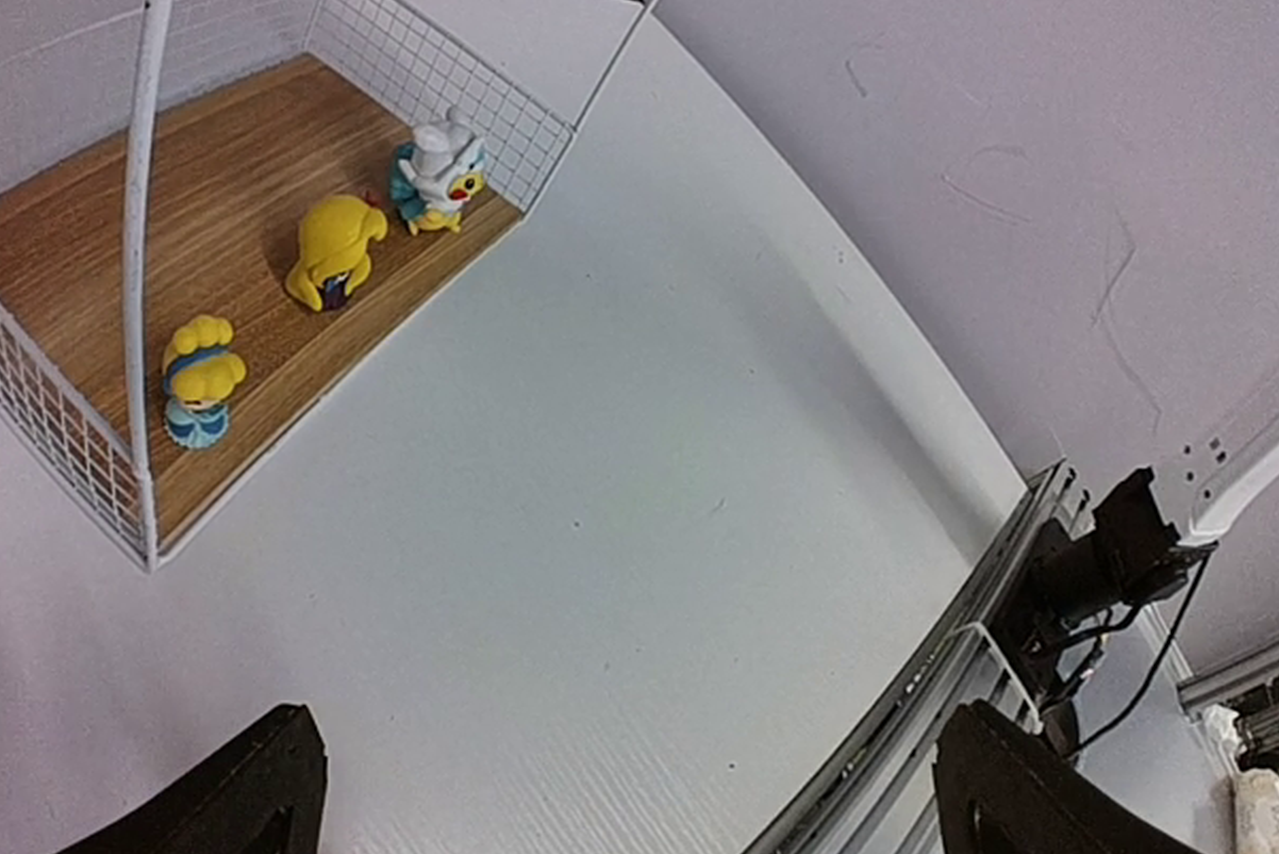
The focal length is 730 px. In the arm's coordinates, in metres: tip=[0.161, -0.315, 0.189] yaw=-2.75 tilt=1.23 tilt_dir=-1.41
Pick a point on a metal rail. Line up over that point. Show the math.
Metal rail: at (920, 718)
Spot straight below the gripper: (349, 825)
Offset right in the picture: about 0.307 m
Offset up in the picture: about 0.079 m
Picture right, in the arm's axes = (cos(yaw), sin(yaw)) = (cos(-2.75), sin(-2.75)) = (-0.924, -0.382)
Picture up, in the arm's axes = (-sin(yaw), cos(yaw)) = (0.382, -0.924)
Move = offset right * picture right + offset up * picture up = 0.307 * (-0.924, -0.382) + 0.079 * (0.382, -0.924) = (-0.253, -0.190) m
New position = tip + move = (0.161, -0.315) + (-0.253, -0.190) = (-0.092, -0.505) m
Length of the move = sqrt((-0.253)^2 + (-0.190)^2) = 0.316 m
Lined up already (within 0.02 m)? 0.316 >= 0.02, so no
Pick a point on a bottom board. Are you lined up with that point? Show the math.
Bottom board: at (228, 205)
Spot straight below the gripper: (349, 825)
Offset right in the picture: about -0.131 m
Offset up in the picture: about 0.256 m
Picture right, in the arm's axes = (cos(yaw), sin(yaw)) = (cos(-2.75), sin(-2.75)) = (-0.924, -0.382)
Picture up, in the arm's axes = (-sin(yaw), cos(yaw)) = (0.382, -0.924)
Move = offset right * picture right + offset up * picture up = -0.131 * (-0.924, -0.382) + 0.256 * (0.382, -0.924) = (0.219, -0.187) m
New position = tip + move = (0.161, -0.315) + (0.219, -0.187) = (0.380, -0.502) m
Length of the move = sqrt(0.219^2 + (-0.187)^2) = 0.288 m
Lined up (within 0.02 m)? 0.288 >= 0.02, so no
